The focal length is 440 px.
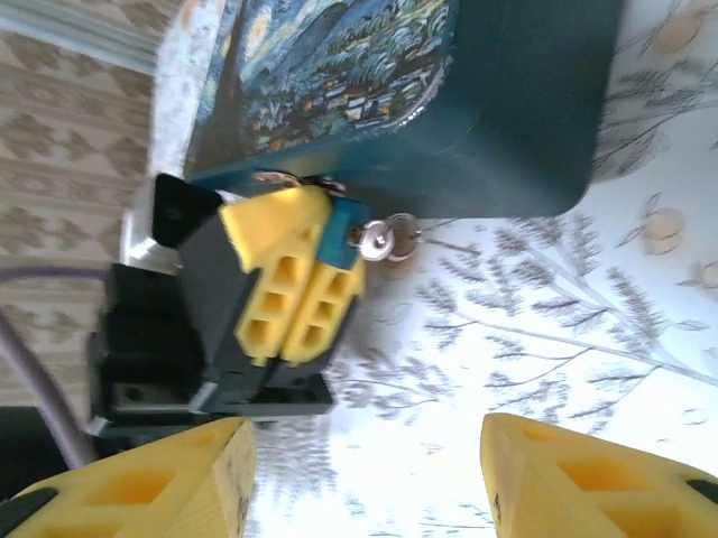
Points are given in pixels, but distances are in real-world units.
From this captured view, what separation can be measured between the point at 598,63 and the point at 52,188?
0.762 meters

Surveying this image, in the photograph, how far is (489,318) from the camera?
0.181 m

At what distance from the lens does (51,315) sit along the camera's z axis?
64.9 cm

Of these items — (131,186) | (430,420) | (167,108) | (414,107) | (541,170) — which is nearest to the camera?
(414,107)

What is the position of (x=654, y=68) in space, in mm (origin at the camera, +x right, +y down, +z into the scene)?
(94, -64, 139)

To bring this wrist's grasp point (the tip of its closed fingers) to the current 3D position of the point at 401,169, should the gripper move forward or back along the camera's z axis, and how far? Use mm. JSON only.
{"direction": "forward", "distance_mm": 33}

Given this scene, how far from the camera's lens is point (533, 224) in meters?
0.169

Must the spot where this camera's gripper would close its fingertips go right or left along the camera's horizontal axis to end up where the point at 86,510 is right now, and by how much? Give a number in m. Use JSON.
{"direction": "left", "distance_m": 0.039}

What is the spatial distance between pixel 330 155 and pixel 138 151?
2.432 ft

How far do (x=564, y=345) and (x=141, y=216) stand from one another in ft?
0.637

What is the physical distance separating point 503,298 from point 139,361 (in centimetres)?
14.1

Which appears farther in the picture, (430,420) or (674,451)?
(430,420)

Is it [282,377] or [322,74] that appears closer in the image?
[322,74]

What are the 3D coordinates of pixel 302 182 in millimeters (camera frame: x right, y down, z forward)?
(-22, -32, 162)

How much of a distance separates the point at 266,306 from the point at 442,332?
0.086 m

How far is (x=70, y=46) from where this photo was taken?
26.91 inches

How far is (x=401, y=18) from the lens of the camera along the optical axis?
103 mm

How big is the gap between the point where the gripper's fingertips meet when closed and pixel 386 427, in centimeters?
14.0

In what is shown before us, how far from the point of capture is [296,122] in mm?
133

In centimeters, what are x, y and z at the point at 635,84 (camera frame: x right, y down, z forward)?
(9.1, -6.1, 14.4)

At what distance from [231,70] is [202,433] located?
16.4cm

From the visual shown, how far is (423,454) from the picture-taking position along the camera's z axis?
20.4 cm

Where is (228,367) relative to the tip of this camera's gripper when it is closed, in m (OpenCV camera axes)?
(-0.048, -0.001, 0.059)

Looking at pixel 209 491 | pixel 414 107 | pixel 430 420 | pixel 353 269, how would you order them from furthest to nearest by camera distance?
1. pixel 430 420
2. pixel 353 269
3. pixel 414 107
4. pixel 209 491

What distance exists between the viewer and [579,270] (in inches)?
6.07

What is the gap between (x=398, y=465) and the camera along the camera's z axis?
215 millimetres

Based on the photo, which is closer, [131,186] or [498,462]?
[498,462]
